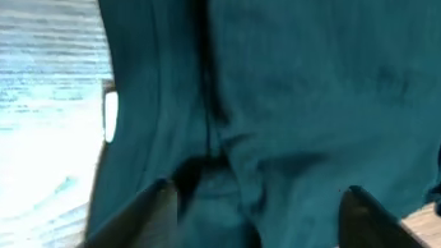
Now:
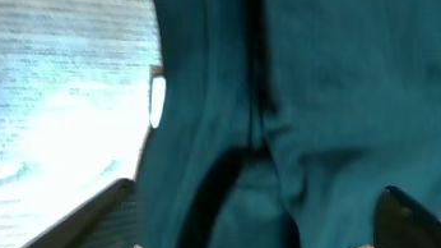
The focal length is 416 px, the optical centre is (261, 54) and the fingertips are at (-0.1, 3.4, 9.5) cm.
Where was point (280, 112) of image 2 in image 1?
[231, 121]
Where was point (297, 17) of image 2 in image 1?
[242, 27]
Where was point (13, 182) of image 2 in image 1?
out of view
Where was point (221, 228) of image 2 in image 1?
[183, 240]
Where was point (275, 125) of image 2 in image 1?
[230, 134]
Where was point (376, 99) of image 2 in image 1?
[329, 103]
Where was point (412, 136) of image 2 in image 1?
[367, 137]
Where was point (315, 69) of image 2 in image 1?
[265, 78]
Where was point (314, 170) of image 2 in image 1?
[272, 177]
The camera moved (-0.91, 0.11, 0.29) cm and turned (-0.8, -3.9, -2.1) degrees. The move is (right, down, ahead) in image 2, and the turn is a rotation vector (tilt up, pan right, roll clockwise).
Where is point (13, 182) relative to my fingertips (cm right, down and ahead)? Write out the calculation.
In image 1: out of view, so can't triangulate
Depth ~ 18.7 cm
Right of the camera ~ -11.3 cm
Down from the camera ~ 5.8 cm
Offset = (right, down, depth) - fingertips = (-11.3, 5.8, 18.7) - (-0.1, 3.4, 9.5) = (-11.2, 2.4, 9.2) cm
Between the fingers? no
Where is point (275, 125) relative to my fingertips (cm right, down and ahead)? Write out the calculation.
In image 1: (230, 134)
Lens distortion: small
With the camera's turn undone = (230, 134) rotated by (0.8, 3.9, 2.1) degrees = (256, 127)
Shift in x = 256 - 275 = -19 px
Pixels from centre = 256 - 261 = -5 px
Depth = (focal length * move right - pixels from centre * move ahead) / shift = (416 * (-0.91) - (-5) * 0.29) / (-19) = (-378.56 - (-1.45)) / (-19) = -377.11 / (-19) = 19.8 cm
Right of the camera = (x - centre x) * depth / focal length = (275 - 261) * 19.8 / 416 = 0.7 cm
Down from the camera = (y - centre y) * depth / focal length = (125 - 54) * 19.8 / 416 = 3.4 cm
Offset = (right, down, depth) - fingertips = (0.7, 3.4, 19.8) - (-0.1, 3.4, 9.5) = (0.8, 0.0, 10.3) cm
Between the fingers? no
